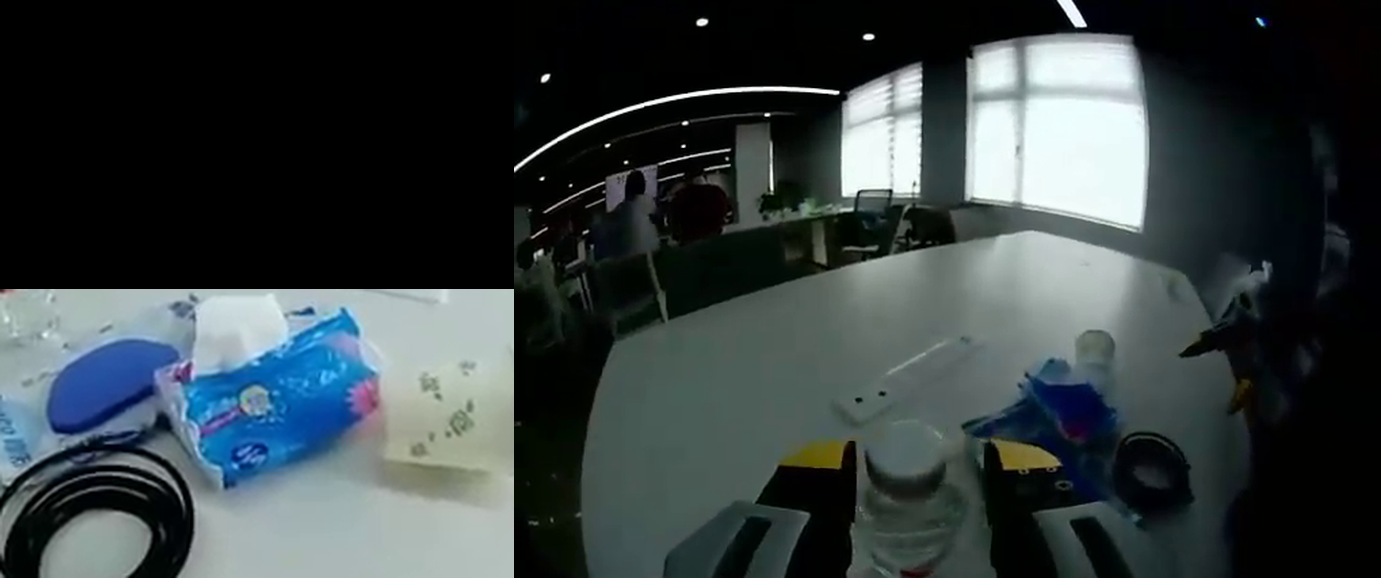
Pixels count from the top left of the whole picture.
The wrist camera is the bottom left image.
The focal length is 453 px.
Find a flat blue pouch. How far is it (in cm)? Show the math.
Pixel: (75, 392)
Opposite edges: (48, 414), (170, 344)
Size in pixels = √((170 - 48)² + (414 - 344)²) = 141 px
Actual size ≈ 11.1 cm
Distance from the camera = focal length × actual size / size in pixels = 453 × 11.1 / 141 = 35.7 cm
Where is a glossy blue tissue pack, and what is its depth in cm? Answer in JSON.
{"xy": [277, 395], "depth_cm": 27.5}
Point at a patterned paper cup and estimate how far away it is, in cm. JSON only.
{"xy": [458, 411], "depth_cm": 22.0}
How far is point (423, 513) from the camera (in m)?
0.239
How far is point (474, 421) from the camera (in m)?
0.217
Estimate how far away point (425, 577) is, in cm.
21.0
